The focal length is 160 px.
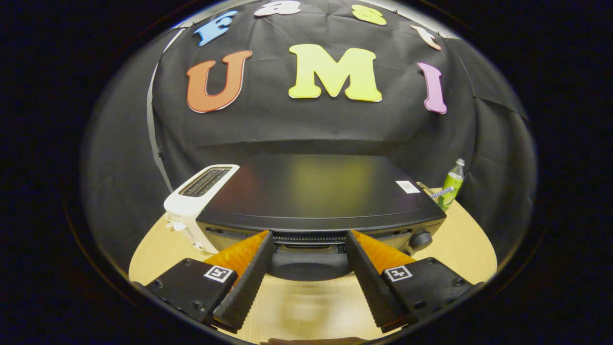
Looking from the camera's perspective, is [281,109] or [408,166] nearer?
[281,109]

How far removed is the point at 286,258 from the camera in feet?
0.41

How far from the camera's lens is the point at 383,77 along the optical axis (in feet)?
1.41

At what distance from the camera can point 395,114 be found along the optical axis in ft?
1.58

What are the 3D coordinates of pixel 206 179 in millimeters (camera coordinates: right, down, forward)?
(-243, 2, 310)

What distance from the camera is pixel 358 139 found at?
52.0 cm

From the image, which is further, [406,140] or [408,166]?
[408,166]

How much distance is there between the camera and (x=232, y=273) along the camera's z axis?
2.53 inches

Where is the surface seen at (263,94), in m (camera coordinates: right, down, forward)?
(-0.163, -0.336, 0.453)

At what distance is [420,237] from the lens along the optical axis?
0.508ft

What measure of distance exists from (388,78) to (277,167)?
0.58 m

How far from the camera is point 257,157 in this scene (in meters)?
0.33

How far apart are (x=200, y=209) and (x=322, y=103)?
495mm

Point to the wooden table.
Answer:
(469, 249)

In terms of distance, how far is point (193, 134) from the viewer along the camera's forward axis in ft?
1.59

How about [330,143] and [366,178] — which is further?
[330,143]

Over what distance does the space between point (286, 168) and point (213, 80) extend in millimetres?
551

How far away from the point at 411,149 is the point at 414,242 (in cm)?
53.3
